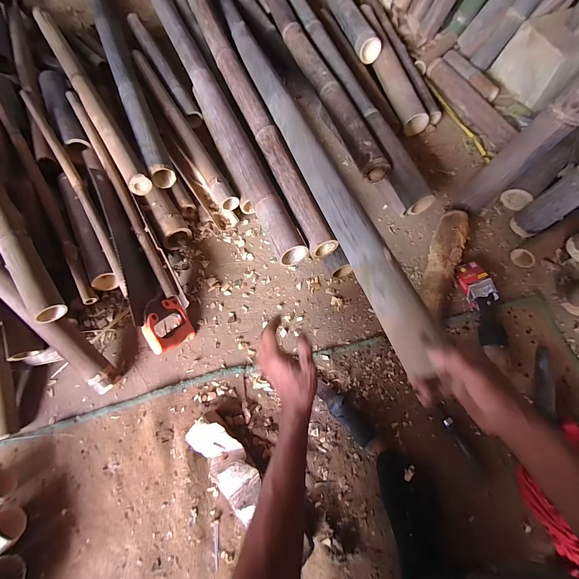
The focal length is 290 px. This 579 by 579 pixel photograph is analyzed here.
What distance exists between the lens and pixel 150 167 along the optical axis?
705mm

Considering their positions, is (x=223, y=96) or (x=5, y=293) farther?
(x=223, y=96)

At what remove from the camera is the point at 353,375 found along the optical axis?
25.28 inches

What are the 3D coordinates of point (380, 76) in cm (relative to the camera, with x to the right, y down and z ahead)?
(29.9, -69.7, 94.4)

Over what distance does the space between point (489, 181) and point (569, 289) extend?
308 millimetres

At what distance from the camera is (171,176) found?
0.76m

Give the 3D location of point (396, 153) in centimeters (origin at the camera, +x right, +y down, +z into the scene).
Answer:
(26.2, -33.4, 70.8)

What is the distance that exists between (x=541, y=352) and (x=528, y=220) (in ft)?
1.04

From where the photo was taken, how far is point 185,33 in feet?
3.08

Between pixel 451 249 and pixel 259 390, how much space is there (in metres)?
0.55

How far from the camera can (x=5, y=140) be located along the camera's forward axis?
724mm

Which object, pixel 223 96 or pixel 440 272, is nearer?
pixel 440 272

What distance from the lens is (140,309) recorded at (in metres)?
0.60

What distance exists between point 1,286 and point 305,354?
0.62m

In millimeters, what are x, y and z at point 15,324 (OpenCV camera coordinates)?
(-559, 71, 588)

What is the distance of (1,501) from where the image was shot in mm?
520

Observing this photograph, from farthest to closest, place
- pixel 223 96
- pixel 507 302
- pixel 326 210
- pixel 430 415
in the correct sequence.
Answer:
1. pixel 223 96
2. pixel 507 302
3. pixel 430 415
4. pixel 326 210

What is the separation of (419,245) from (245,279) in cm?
46.4

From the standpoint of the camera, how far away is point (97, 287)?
660mm

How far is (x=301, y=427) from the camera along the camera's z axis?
43.1 centimetres

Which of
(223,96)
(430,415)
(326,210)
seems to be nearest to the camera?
(326,210)

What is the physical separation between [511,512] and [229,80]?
1238 millimetres
